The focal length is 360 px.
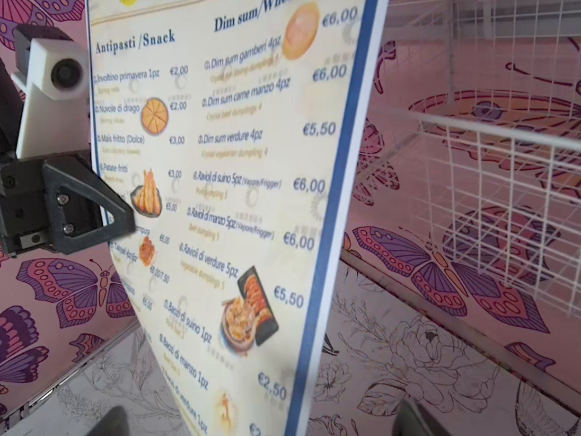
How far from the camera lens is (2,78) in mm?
270

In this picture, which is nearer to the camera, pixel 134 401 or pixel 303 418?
pixel 303 418

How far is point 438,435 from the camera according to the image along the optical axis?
0.082 metres

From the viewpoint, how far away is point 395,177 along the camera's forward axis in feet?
1.654

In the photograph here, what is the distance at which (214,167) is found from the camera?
0.162 meters

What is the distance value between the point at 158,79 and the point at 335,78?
0.372 ft

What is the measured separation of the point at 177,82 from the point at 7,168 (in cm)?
14.5

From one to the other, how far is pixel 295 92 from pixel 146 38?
0.358 feet

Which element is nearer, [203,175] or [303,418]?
[303,418]

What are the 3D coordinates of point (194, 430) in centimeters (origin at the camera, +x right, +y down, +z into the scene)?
(-5.4, 10.9, 19.2)

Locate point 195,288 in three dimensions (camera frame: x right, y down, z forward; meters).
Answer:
(-0.051, 0.034, 0.183)

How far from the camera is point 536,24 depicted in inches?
9.72

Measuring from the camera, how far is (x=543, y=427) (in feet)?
1.365

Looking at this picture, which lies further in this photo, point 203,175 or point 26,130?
point 26,130

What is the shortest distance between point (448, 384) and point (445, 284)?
0.128 metres

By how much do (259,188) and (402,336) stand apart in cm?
47.0

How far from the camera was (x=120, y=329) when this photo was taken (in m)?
0.788

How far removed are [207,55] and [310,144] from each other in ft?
0.239

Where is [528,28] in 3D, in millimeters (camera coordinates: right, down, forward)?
(157, -117, 252)

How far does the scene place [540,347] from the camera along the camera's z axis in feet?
1.498

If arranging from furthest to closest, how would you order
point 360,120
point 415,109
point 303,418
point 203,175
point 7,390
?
point 7,390, point 415,109, point 203,175, point 303,418, point 360,120

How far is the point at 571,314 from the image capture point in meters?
0.400

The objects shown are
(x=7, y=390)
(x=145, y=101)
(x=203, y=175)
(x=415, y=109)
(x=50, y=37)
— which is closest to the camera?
(x=203, y=175)
